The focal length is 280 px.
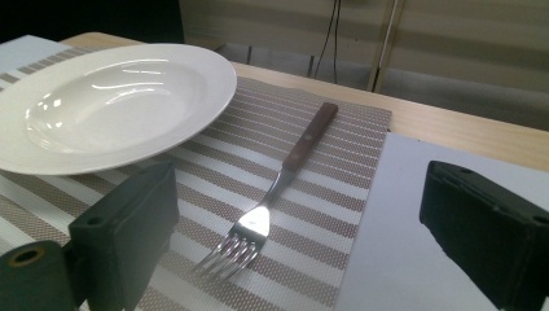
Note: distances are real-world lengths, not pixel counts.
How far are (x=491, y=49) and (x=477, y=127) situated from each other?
3.564ft

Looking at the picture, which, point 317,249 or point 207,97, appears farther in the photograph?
point 207,97

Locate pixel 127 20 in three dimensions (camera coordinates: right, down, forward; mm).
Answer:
(-508, -468, 969)

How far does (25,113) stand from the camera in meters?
0.243

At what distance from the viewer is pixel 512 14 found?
1.002m

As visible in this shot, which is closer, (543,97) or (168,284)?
(168,284)

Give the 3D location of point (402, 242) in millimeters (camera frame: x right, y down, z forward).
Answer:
(79, 54, 172)

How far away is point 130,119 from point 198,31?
1457mm

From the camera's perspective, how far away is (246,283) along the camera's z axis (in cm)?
15.6

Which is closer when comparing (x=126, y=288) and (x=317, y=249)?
(x=126, y=288)

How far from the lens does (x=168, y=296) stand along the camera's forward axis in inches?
5.96

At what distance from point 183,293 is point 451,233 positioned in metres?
0.134

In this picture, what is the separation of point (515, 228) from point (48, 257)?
0.317ft

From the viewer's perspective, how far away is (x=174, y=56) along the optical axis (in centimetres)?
31.0

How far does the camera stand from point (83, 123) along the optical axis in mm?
263

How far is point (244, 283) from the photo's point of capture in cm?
15.6

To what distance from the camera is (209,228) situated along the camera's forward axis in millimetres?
182
